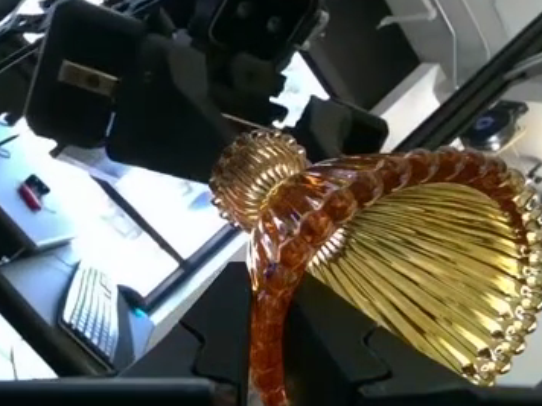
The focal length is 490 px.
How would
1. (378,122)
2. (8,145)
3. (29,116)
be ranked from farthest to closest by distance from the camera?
(8,145) → (378,122) → (29,116)

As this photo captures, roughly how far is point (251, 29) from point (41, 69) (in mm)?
108

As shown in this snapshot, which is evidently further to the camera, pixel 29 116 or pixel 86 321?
pixel 86 321

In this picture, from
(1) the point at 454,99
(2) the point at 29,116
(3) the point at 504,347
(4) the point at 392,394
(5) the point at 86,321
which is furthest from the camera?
(5) the point at 86,321

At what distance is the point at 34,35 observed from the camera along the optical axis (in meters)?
0.492

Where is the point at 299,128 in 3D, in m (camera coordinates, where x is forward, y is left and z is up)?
(0.245, -0.013, 0.037)

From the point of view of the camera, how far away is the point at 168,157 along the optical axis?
209mm

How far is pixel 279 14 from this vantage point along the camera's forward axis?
0.821 ft

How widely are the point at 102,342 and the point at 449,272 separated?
0.956 m

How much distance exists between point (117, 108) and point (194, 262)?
3.498 meters

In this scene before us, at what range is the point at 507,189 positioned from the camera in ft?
0.387

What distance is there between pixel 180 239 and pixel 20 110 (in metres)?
3.147

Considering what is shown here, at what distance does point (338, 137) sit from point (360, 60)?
324.9 centimetres

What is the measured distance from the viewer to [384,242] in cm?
13.9

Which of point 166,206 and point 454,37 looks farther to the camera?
point 166,206

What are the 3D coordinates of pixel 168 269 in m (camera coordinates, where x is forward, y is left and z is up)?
(3.594, 0.767, -0.495)

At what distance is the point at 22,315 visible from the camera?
848mm

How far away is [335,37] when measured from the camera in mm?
3241

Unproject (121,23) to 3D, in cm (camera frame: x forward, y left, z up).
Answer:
(19.9, 6.3, 7.5)

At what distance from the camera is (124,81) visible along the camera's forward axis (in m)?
0.206

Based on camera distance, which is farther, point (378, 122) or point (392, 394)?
point (378, 122)

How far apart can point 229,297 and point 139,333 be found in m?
1.271

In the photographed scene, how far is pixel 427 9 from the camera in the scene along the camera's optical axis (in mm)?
2998
